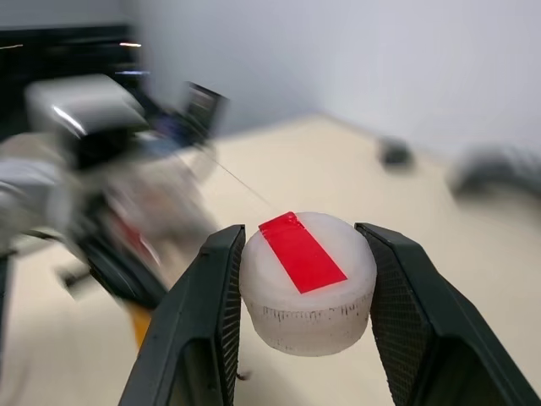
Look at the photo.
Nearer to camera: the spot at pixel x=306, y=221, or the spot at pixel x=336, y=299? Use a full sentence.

Between the spot at pixel x=306, y=221 and the spot at pixel x=336, y=299, the one closer to the camera is the spot at pixel x=336, y=299.

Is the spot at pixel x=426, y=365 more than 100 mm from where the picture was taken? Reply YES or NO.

NO

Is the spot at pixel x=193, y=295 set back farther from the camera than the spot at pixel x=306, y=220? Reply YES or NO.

NO

